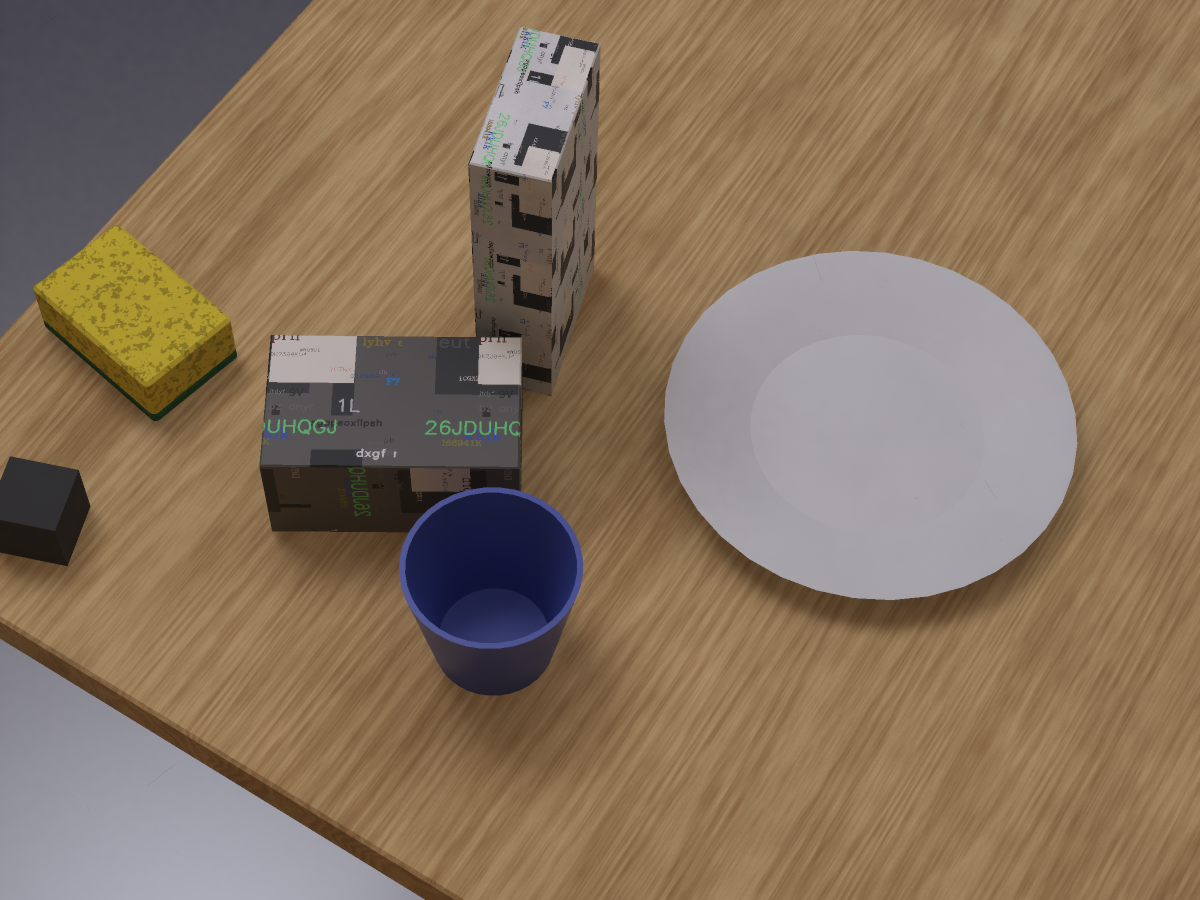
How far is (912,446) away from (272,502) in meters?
0.342

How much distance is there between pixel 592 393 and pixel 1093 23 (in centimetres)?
40.9

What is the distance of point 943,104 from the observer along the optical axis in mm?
1397

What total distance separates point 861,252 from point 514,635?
0.302 m

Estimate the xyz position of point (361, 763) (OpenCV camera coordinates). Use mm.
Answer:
(-118, 155, 1167)

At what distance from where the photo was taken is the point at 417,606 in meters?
1.148

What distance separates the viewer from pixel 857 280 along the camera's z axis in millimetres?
1311

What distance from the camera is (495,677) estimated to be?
1158mm

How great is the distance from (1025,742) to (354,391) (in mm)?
383

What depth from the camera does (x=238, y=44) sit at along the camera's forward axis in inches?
99.07

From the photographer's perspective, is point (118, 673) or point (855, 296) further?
point (855, 296)

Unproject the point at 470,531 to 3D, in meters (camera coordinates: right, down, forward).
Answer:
(-0.065, 0.041, 1.178)

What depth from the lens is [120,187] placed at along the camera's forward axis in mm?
2412

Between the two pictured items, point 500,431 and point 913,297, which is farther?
point 913,297

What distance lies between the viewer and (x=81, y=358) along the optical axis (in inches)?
50.79

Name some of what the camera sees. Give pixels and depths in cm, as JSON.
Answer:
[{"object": "cup", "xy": [491, 586], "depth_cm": 121.4}, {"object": "box", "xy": [536, 199], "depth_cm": 113.7}]

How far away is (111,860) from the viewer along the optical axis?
202.9cm
